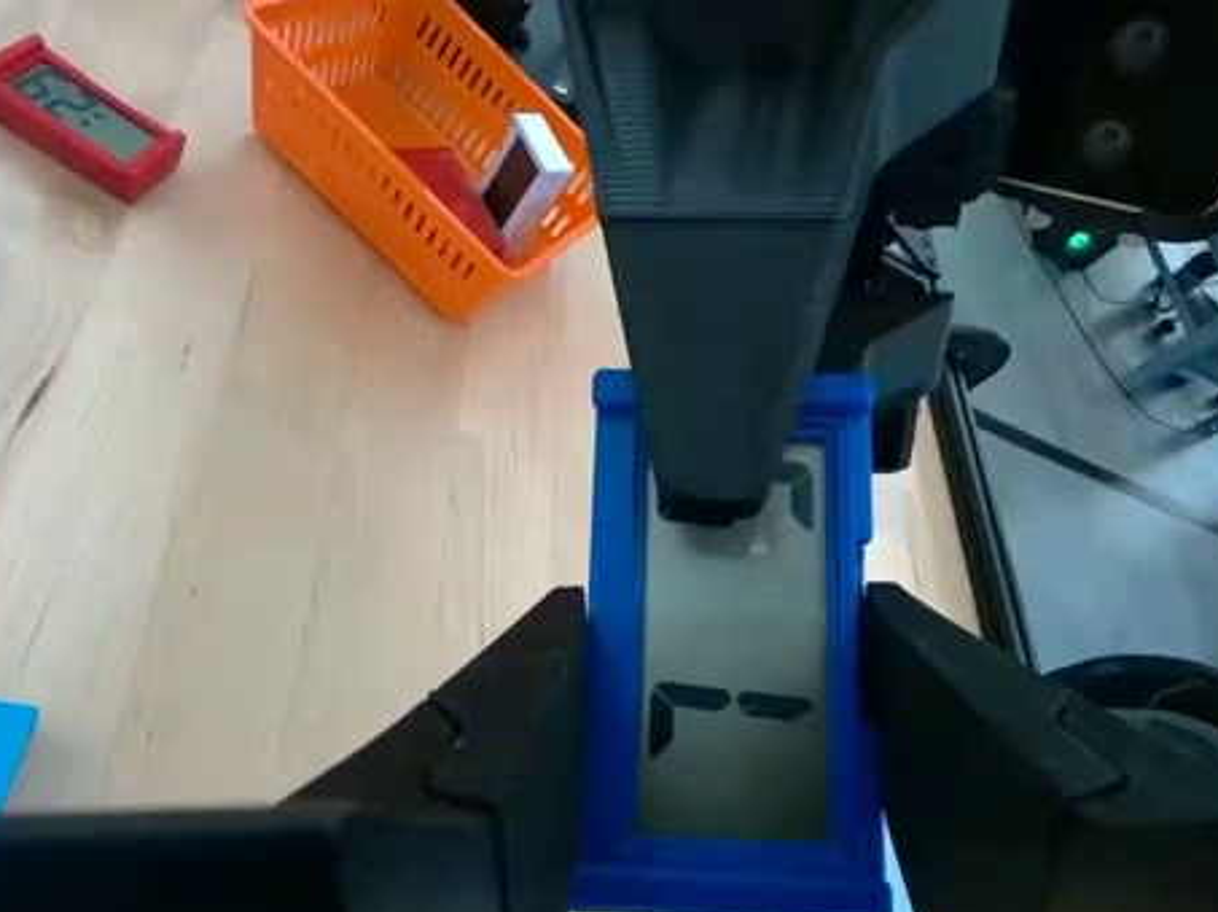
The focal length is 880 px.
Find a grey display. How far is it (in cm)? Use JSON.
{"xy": [735, 657], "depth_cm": 9.7}
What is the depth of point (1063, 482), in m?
2.523
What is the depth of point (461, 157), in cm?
44.1
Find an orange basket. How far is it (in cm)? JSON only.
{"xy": [380, 71], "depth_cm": 43.3}
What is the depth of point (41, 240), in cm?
30.9
